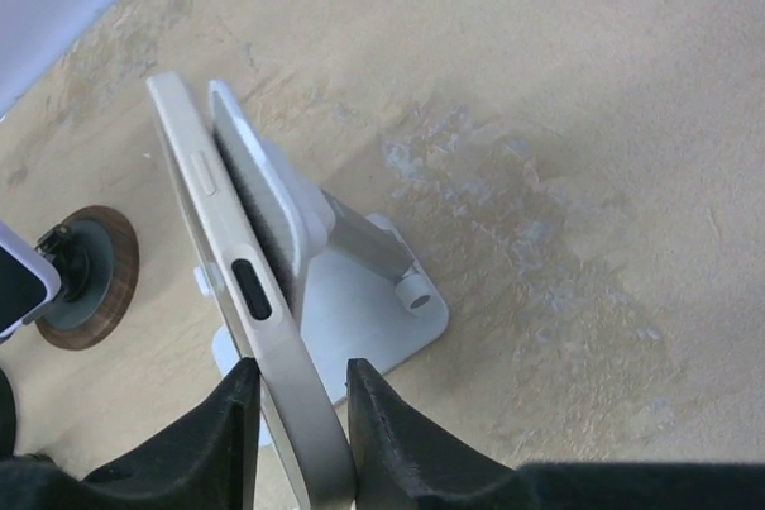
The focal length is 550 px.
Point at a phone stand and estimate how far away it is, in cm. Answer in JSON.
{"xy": [90, 246], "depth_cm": 34.1}
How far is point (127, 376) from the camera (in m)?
0.32
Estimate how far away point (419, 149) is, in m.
0.26
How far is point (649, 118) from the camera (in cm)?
21.1
